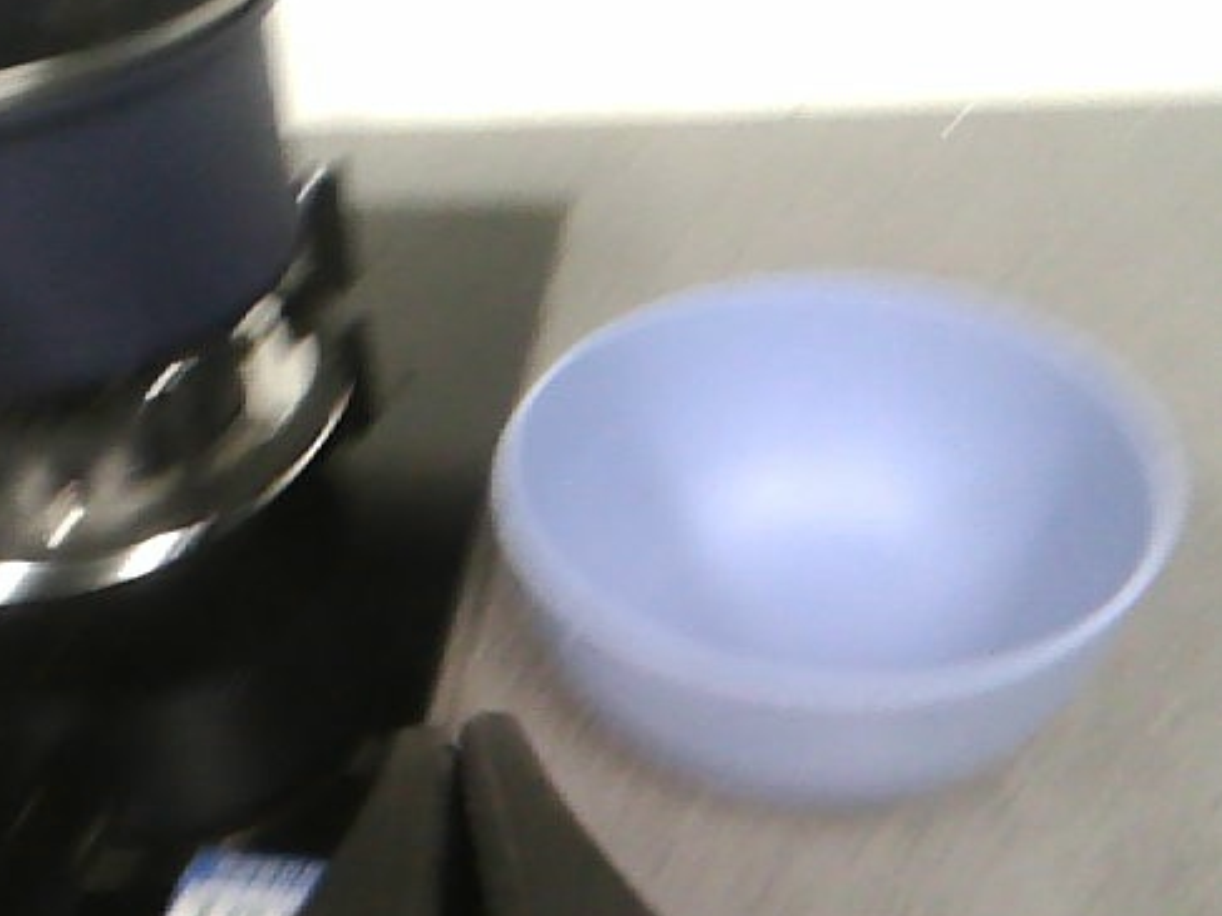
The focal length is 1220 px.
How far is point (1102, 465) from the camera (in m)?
0.293
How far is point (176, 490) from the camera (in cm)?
39.5
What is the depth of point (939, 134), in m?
0.580
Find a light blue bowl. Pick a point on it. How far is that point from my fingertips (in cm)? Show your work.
Where the fingertips would meet: at (468, 811), depth ≈ 11.7 cm
Light blue bowl: at (834, 528), depth ≈ 35.7 cm
Ahead = object depth - fingertip depth = 35.7 - 11.7 = 24.0 cm
Right of the fingertips ≈ 10.8 cm
Down from the fingertips ≈ -1.7 cm
Straight-line distance = √(ahead² + right² + down²) = √(24.0² + 10.8² + (-1.7)²) = 26.4 cm
